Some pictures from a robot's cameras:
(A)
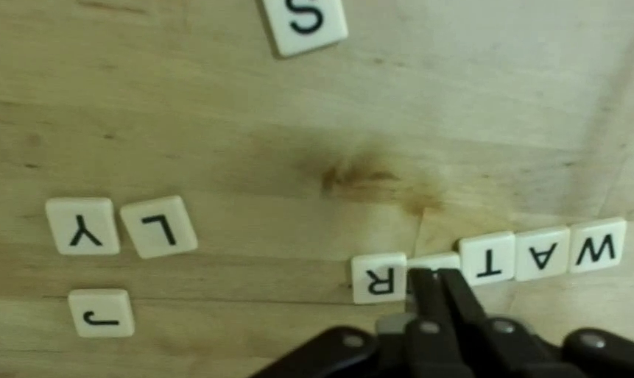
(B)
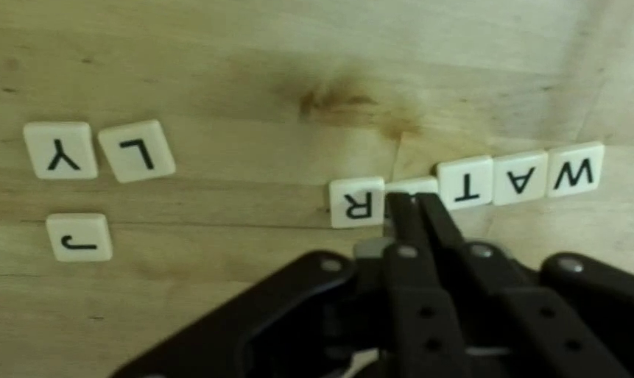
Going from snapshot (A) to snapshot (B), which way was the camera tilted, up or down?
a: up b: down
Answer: b: down
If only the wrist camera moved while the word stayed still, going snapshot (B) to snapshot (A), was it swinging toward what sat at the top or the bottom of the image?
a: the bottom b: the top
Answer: b: the top
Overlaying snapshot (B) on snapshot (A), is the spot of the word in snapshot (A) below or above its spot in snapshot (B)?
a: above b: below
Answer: b: below
